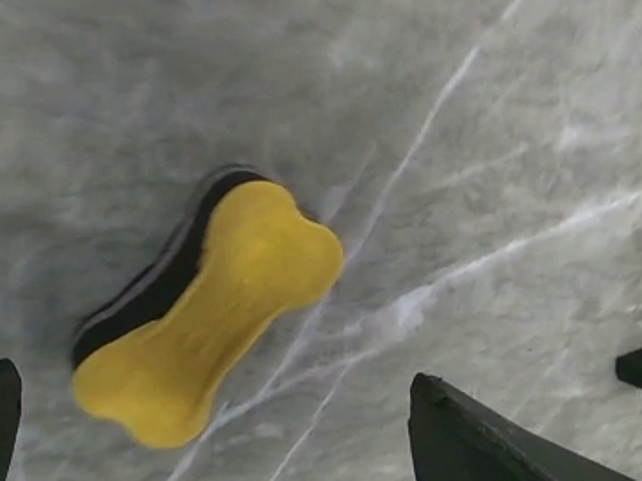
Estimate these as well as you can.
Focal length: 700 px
Input: Estimate the distance between the camera and the spot at pixel (188, 458). Use m.
Output: The camera is 0.202 m from the spot at pixel (188, 458).
Input: does the spot at pixel (234, 442) exceed 0.4 m in distance from the camera
Output: No.
Input: What is the distance between the camera and the spot at pixel (398, 52)? Use m.
Output: Depth: 0.183 m.
Input: How far back is the spot at pixel (575, 109) relative to the spot at pixel (238, 195), as seen by the camera? Use m.
Output: Something like 0.046 m.
Input: Depth reading at the spot at pixel (619, 446)? Use m.
Output: About 0.268 m from the camera.
Input: Tell me the distance from the camera to the spot at pixel (459, 59). Use m.
Output: Somewhere near 0.190 m.
Input: What's the distance between the spot at pixel (459, 59) and the spot at pixel (575, 109)? Use m.
Output: 0.041 m or so.
